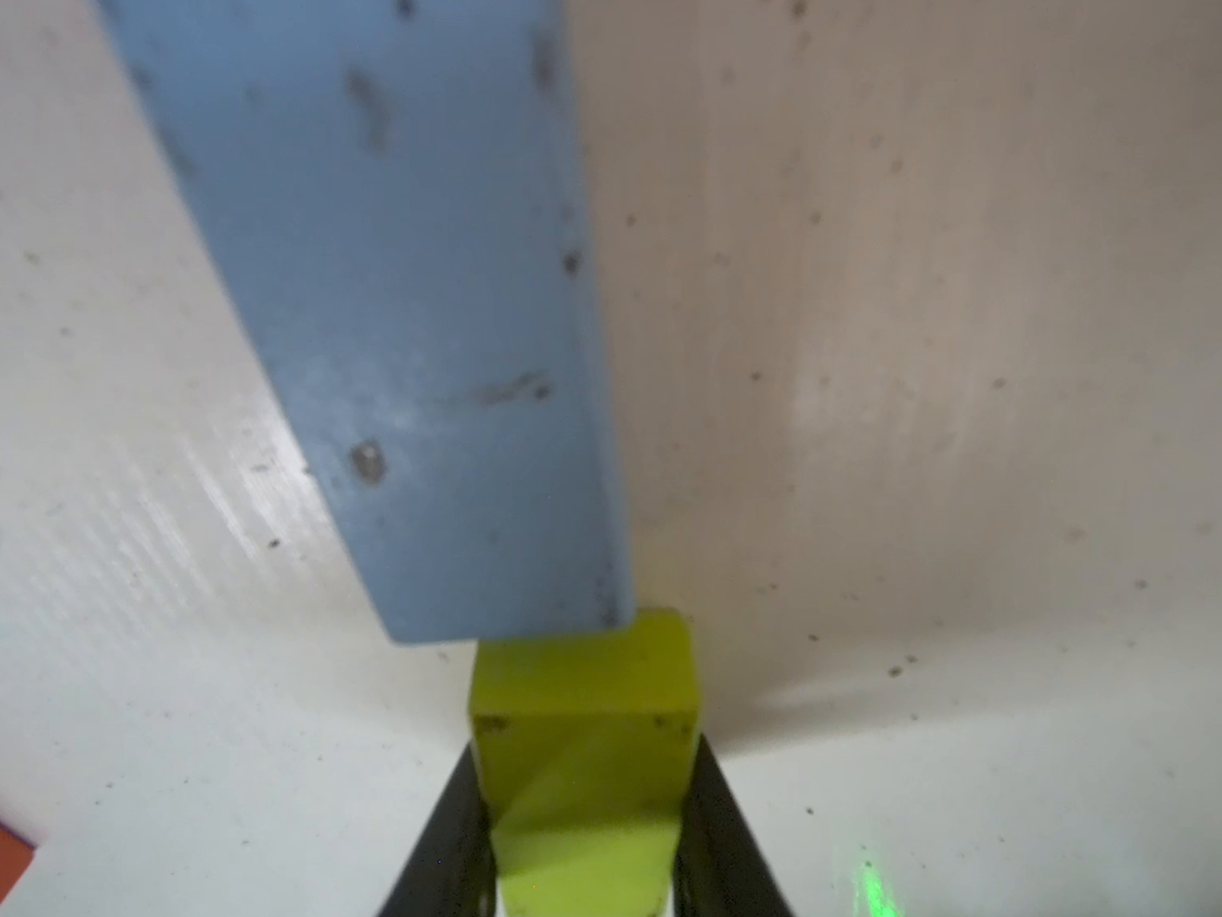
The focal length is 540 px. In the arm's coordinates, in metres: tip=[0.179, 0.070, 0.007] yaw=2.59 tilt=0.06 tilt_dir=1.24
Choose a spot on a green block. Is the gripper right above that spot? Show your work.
Green block: at (587, 836)
Spot straight below the gripper: (577, 772)
Error right in the image ≈ 0.002 m
Error up in the image ≈ 0.005 m (measured in the arm's xy plane; from this camera angle, the point appears below the landing spot)
Image right, in the arm's axes = (cos(yaw), sin(yaw)) = (cos(2.59), sin(2.59)) = (-0.852, 0.524)
Image up, in the arm's axes = (-sin(yaw), cos(yaw)) = (-0.524, -0.852)
Move = error right × image right + error up × image up = 0.002 × (-0.852, 0.524) + 0.005 × (-0.524, -0.852) = (-0.004, -0.003) m
New position = tip + move = (0.179, 0.070) + (-0.004, -0.003) = (0.175, 0.067) m
Length of the move = √((-0.004)² + (-0.003)²) = 0.005 m
Lined up (within 0.02 m)? 0.005 < 0.02, so yes
